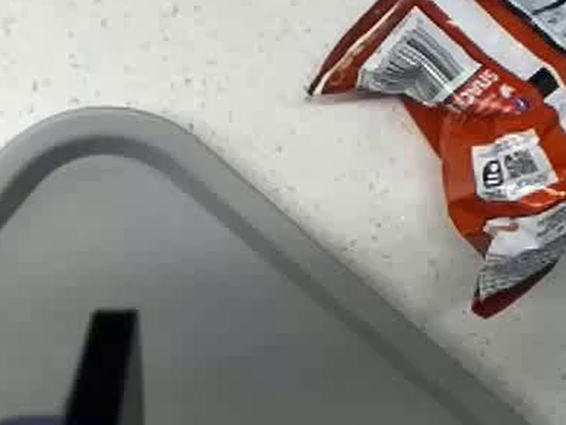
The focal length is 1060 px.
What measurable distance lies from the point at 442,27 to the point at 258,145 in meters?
0.089

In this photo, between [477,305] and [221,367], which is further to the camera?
[221,367]

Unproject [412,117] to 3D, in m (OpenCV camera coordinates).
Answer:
(0.052, -0.039, 0.440)

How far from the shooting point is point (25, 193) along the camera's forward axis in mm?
417

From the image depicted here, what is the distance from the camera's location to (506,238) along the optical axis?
1.296 ft

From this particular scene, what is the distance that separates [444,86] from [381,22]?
4.0cm

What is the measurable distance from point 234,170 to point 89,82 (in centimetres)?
6.7

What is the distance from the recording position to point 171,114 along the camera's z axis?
0.426m

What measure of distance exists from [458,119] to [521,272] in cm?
6.2

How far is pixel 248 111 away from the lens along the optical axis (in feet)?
1.412

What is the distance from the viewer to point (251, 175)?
435mm

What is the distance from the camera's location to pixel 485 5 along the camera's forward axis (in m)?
0.397

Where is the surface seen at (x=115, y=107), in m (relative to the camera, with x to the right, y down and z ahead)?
(-0.065, -0.040, 0.408)

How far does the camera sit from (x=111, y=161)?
423 mm

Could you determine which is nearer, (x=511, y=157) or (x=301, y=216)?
(x=511, y=157)

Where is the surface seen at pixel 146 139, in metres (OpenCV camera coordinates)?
(-0.053, -0.028, 0.408)

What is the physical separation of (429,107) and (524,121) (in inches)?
1.84

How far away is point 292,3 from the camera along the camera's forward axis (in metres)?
0.425

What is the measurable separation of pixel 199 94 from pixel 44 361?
127 mm

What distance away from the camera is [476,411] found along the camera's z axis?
451 mm

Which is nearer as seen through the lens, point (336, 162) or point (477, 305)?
point (477, 305)
